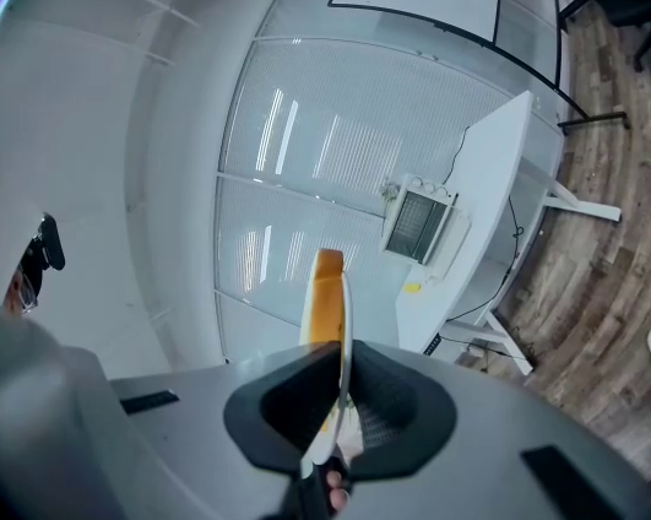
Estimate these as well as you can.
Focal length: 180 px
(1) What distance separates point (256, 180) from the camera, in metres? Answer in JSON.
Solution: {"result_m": 1.278}
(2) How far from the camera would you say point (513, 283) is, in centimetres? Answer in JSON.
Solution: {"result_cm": 98.2}
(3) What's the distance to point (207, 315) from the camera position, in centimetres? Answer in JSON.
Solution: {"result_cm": 203.8}
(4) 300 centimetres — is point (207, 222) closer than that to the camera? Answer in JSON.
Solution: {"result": true}
